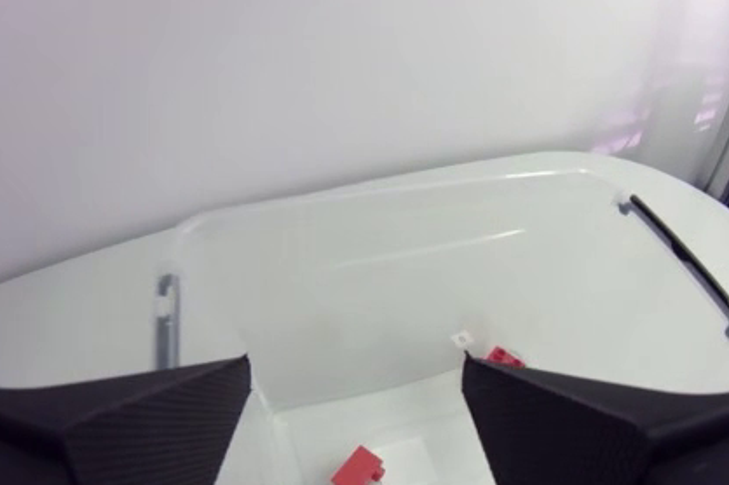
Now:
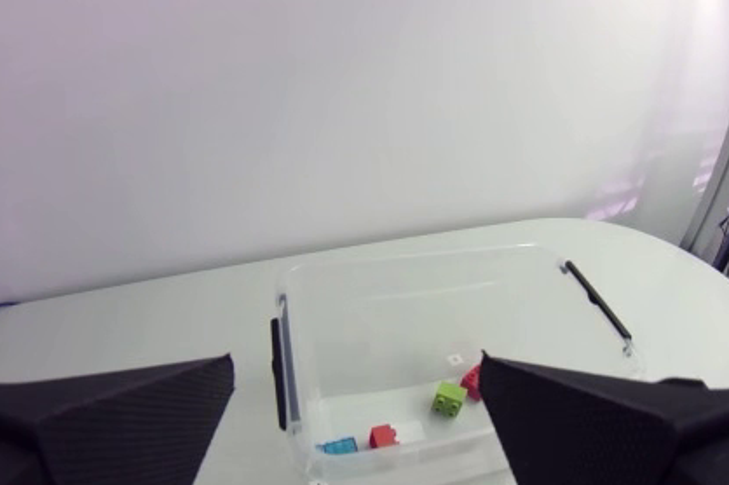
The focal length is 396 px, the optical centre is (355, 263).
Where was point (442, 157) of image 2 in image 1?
[423, 74]
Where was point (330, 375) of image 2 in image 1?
[288, 379]
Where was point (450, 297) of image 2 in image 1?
[460, 255]
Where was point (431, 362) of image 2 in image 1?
[432, 349]
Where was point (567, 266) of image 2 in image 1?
[633, 202]
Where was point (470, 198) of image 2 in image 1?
[460, 126]
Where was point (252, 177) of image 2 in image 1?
[173, 112]
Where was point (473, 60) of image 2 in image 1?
out of view
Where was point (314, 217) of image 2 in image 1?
[262, 158]
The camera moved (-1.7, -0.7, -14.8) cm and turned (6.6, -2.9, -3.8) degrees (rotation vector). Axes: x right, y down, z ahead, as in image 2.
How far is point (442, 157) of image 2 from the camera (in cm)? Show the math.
Same point in image 1: (423, 74)
Lens distortion: too large to triangulate
Estimated depth ≈ 63.4 cm
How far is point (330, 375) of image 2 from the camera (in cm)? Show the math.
Same point in image 1: (288, 379)
Lens distortion: small
Without the rotation = (288, 379) rotated by (-6.6, 2.9, 3.8) degrees = (297, 425)
Parallax in y = 425 - 375 = 50 px
Pixels from centre = 425 - 263 = 162 px
Depth = (focal length · move down - pixels from centre · move ahead) / parallax = (396 · (-0.7) - 162 · (-14.8)) / 50 = (-277.2 - (-2397.6)) / 50 = 2120.4 / 50 = 42.4 cm
